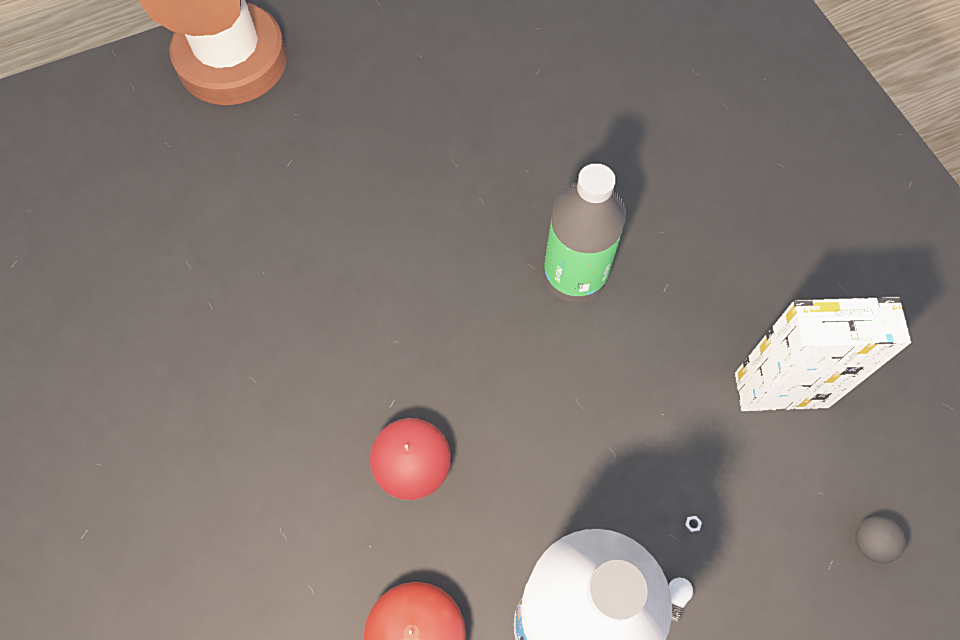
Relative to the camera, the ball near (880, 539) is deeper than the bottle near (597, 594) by 0.278 m.
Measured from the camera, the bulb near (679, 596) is 0.720 m away.
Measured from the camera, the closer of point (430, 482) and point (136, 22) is point (430, 482).
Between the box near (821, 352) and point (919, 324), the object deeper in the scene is point (919, 324).
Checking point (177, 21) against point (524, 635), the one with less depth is point (524, 635).
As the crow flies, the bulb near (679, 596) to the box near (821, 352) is 0.238 m.
